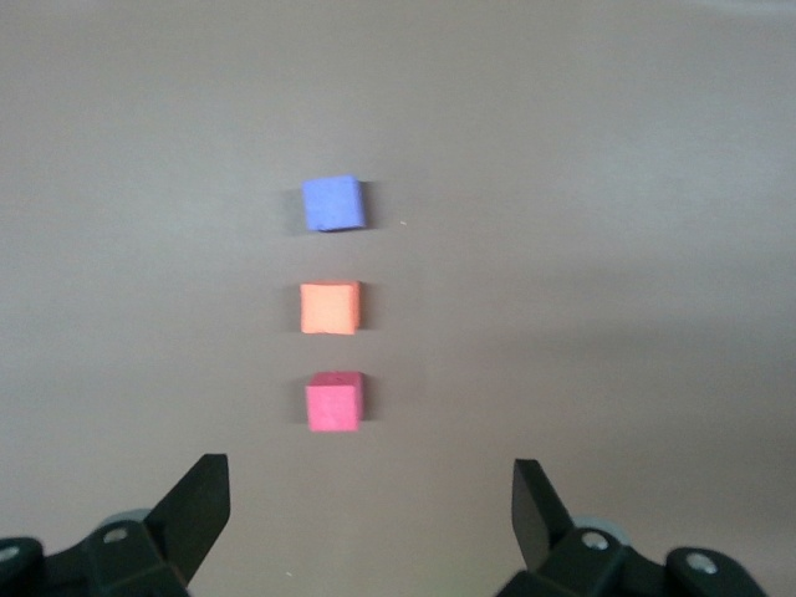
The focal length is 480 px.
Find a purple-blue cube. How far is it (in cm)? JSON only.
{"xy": [335, 203], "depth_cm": 56.4}
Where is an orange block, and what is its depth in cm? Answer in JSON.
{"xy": [328, 309], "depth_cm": 57.7}
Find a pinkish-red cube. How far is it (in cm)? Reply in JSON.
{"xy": [335, 402], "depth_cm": 59.9}
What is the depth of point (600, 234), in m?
0.615
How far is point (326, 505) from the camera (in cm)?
68.2
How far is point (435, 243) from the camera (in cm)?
62.5
